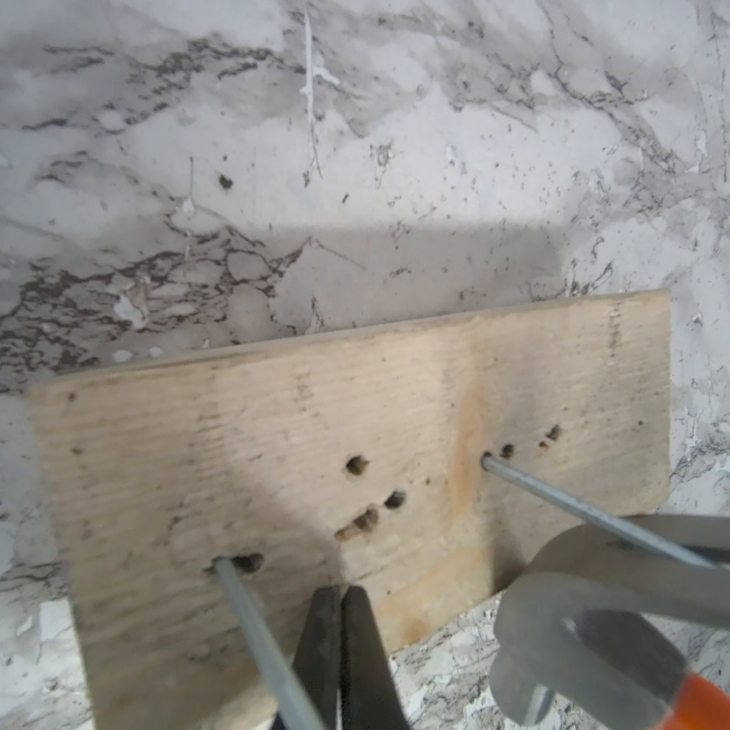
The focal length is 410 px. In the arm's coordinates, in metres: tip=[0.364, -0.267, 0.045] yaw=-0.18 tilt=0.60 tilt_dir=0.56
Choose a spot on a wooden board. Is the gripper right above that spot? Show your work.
Wooden board: pixel (195, 452)
Spot straight below the gripper: (278, 538)
Error right in the image ≈ -0.029 m
Error up in the image ≈ 0.036 m
Image right, in the arm's axes = (cos(yaw), sin(yaw)) = (cos(-0.18), sin(-0.18)) = (0.984, -0.179)
Image up, in the arm's axes = (-sin(yaw), cos(yaw)) = (0.179, 0.984)
Move = error right * image right + error up * image up = -0.029 * (0.984, -0.179) + 0.036 * (0.179, 0.984) = (-0.022, 0.041) m
Target = tip + move = (0.364, -0.267) + (-0.022, 0.041) = (0.342, -0.226) m
Length of the move = sqrt((-0.022)^2 + 0.041^2) = 0.047 m
Lined up (within 0.02 m)? 0.047 >= 0.02, so no
